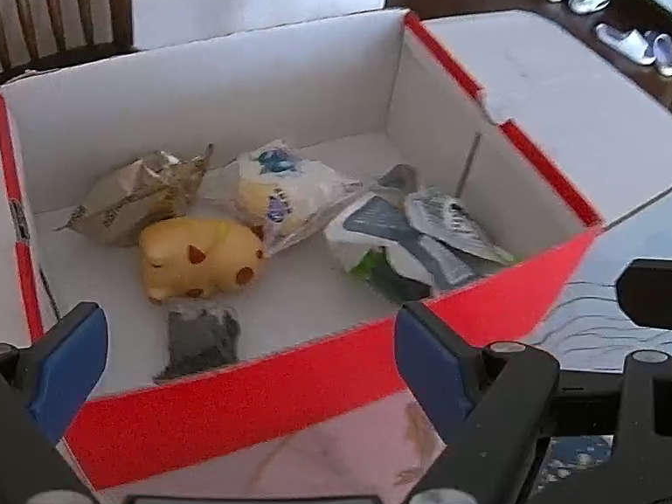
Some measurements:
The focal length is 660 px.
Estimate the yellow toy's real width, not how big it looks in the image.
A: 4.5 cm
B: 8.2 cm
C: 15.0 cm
A: 4.5 cm
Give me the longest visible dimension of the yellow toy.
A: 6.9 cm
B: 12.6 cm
A: 6.9 cm
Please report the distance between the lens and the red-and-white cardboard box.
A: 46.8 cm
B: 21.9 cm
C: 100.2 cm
A: 46.8 cm
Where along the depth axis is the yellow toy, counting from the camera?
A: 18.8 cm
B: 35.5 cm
B: 35.5 cm
